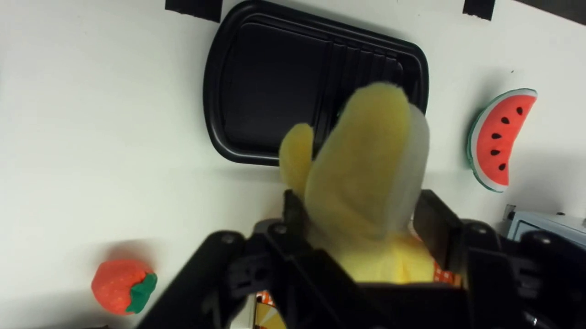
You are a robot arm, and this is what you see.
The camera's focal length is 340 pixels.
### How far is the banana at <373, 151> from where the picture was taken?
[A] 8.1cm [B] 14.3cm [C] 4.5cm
B

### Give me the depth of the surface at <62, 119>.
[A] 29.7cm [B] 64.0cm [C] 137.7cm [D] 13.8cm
A

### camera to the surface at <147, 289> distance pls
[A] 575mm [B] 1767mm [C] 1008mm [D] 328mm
D

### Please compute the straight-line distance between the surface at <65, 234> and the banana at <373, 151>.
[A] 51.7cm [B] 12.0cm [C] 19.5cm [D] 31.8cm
D

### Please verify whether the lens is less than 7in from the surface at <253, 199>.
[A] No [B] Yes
A

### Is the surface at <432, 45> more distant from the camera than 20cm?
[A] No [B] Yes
B

